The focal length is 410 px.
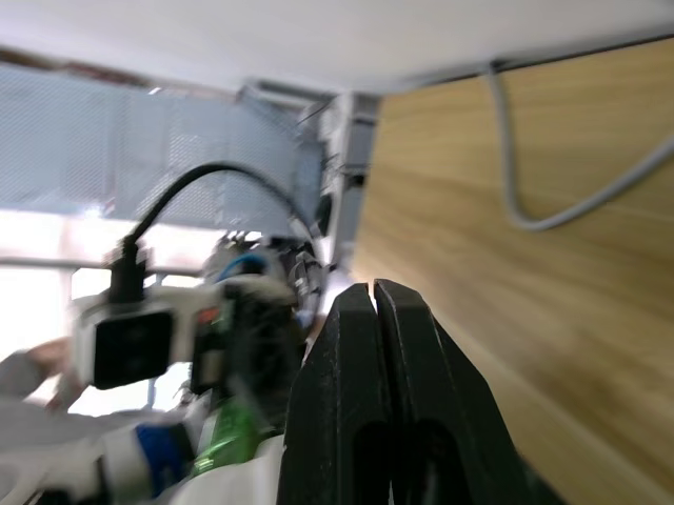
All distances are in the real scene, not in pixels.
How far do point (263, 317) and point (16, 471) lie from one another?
0.885ft

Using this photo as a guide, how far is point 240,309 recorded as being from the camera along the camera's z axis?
0.706 ft

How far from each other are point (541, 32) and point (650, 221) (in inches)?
6.94

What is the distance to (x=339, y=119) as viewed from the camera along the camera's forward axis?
2.933 feet

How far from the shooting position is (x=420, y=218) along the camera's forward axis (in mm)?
493

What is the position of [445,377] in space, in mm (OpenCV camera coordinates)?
(17, 20, 64)

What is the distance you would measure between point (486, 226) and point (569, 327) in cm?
12.5

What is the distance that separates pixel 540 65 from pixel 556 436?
284 millimetres

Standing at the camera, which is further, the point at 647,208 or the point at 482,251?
the point at 482,251

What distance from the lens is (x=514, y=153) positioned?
13.69 inches

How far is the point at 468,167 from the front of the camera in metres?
0.41

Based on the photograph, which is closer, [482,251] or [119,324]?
[119,324]

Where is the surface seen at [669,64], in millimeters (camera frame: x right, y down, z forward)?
(193, -108, 235)

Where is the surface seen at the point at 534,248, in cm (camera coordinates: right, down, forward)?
(15.2, -0.1, 31.5)

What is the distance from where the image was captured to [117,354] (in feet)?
0.65

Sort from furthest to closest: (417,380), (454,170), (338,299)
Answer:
(454,170) > (338,299) > (417,380)

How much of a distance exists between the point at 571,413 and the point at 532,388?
1.37 inches

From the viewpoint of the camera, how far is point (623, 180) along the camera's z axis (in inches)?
9.77

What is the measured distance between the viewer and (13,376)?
34.80 inches

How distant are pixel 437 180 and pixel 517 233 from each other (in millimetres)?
149

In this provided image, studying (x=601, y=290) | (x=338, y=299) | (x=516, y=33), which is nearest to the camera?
(x=338, y=299)

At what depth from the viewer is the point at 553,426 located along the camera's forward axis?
0.28m

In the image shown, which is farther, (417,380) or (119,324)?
(119,324)
